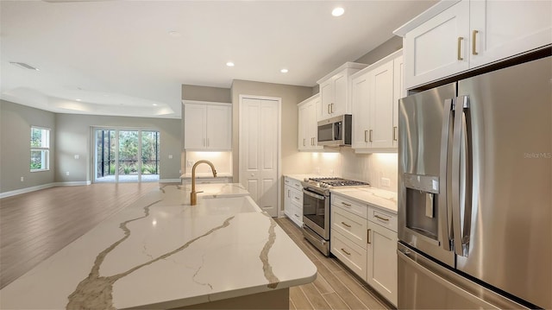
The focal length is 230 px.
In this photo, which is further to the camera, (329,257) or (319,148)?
(319,148)

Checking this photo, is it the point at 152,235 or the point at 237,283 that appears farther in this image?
the point at 152,235

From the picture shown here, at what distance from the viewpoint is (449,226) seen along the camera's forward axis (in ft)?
4.33

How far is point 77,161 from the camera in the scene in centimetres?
824

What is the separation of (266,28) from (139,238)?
2488 mm

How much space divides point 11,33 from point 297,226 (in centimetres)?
476

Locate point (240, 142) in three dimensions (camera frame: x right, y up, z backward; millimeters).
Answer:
(-698, 235, -4453)

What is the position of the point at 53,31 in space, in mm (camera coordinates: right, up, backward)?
(-2673, 1485, -2750)

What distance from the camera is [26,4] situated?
2262 mm

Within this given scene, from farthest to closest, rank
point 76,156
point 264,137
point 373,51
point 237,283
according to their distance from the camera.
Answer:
point 76,156 → point 264,137 → point 373,51 → point 237,283

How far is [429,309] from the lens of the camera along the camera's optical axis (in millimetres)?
1490

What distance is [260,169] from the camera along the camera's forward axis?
180 inches

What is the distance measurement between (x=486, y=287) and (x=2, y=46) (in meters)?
5.67

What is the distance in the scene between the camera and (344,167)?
145 inches

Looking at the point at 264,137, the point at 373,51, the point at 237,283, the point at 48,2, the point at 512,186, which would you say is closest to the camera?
the point at 237,283

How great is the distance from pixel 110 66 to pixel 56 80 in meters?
2.04

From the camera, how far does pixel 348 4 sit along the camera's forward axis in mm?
2199

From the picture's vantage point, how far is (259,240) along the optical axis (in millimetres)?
1090

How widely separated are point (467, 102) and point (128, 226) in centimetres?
200

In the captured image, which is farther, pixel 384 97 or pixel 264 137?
pixel 264 137

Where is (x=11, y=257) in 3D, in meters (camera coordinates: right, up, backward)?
(-3.36, -1.31, -2.91)

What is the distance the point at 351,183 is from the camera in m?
3.06

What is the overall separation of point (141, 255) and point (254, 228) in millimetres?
550
